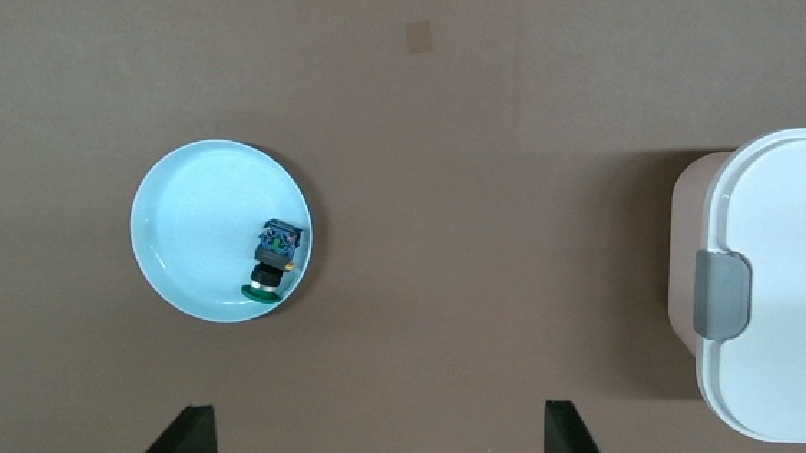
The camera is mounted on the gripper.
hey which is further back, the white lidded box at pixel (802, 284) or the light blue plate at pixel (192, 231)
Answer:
the light blue plate
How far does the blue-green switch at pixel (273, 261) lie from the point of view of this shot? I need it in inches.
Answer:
about 21.3 inches
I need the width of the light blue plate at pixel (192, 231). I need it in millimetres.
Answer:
about 186 millimetres
